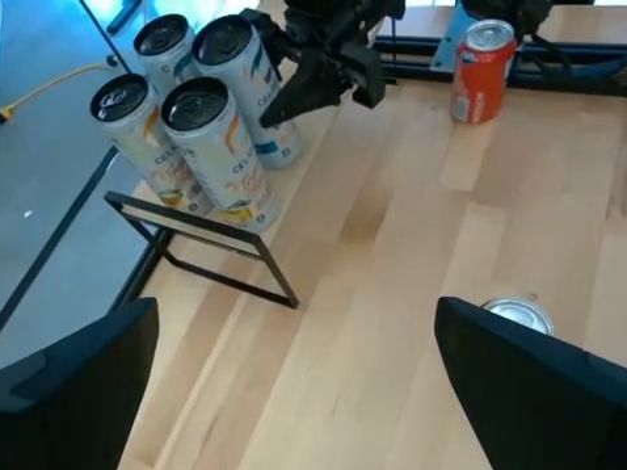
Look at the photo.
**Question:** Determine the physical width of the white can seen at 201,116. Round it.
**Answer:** 5cm

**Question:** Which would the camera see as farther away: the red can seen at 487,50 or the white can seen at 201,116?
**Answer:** the red can

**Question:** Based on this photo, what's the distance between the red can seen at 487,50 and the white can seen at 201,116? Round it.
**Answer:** 39cm

